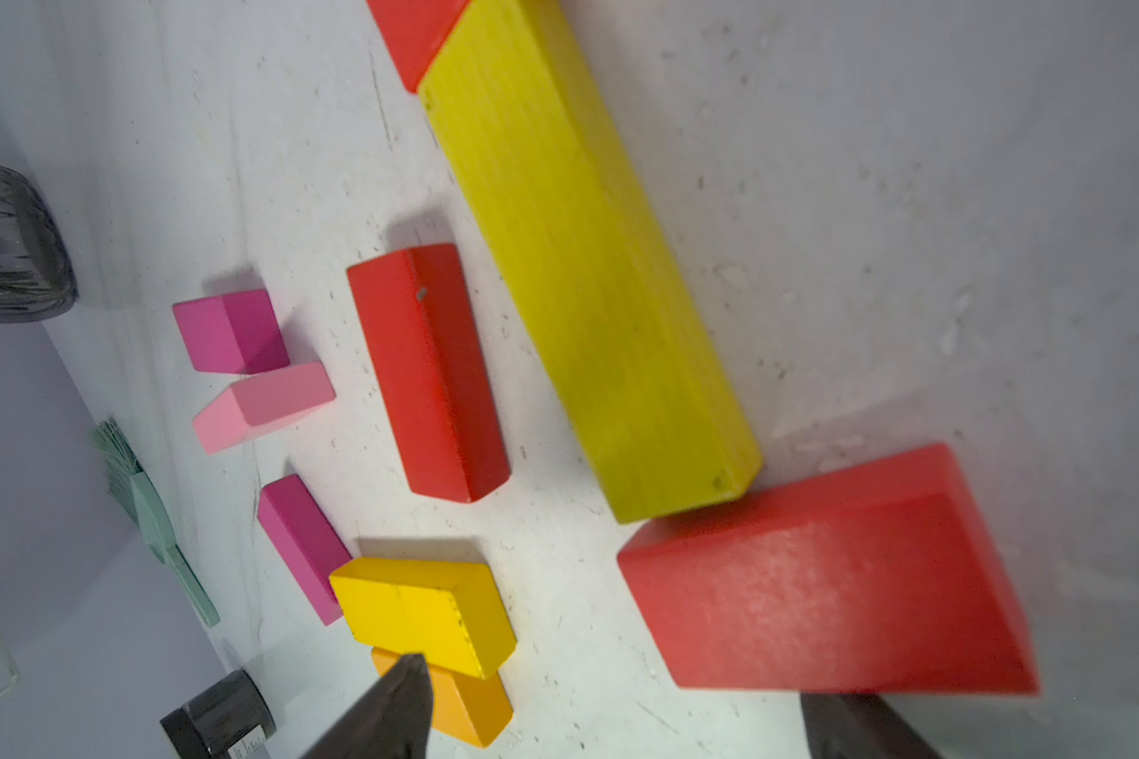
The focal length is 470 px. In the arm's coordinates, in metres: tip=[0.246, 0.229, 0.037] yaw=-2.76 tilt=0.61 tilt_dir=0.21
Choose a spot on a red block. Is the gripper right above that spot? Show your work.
Red block: at (822, 579)
Spot straight below the gripper: (672, 602)
Gap right in the picture ≈ 0.032 m
Gap up in the picture ≈ 0.032 m
Picture right, in the arm's axes = (cos(yaw), sin(yaw)) = (cos(-2.76), sin(-2.76)) = (-0.928, -0.372)
Picture up, in the arm's axes = (-sin(yaw), cos(yaw)) = (0.372, -0.928)
Move = gap right × picture right + gap up × picture up = 0.032 × (-0.928, -0.372) + 0.032 × (0.372, -0.928) = (-0.018, -0.042) m
New position = tip + move = (0.246, 0.229) + (-0.018, -0.042) = (0.228, 0.187) m
Length of the move = √((-0.018)² + (-0.042)²) = 0.046 m
Lined up (within 0.02 m)? 0.046 ≥ 0.02, so no
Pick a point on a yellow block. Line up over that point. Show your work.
Yellow block: at (590, 273)
Spot straight below the gripper: (672, 602)
Gap right in the picture ≈ -0.011 m
Gap up in the picture ≈ 0.072 m
Picture right, in the arm's axes = (cos(yaw), sin(yaw)) = (cos(-2.76), sin(-2.76)) = (-0.928, -0.372)
Picture up, in the arm's axes = (-sin(yaw), cos(yaw)) = (0.372, -0.928)
Move = gap right × picture right + gap up × picture up = -0.011 × (-0.928, -0.372) + 0.072 × (0.372, -0.928) = (0.037, -0.063) m
New position = tip + move = (0.246, 0.229) + (0.037, -0.063) = (0.283, 0.166) m
Length of the move = √(0.037² + (-0.063)²) = 0.073 m
Lined up before the move (within 0.02 m)? 0.073 ≥ 0.02, so no
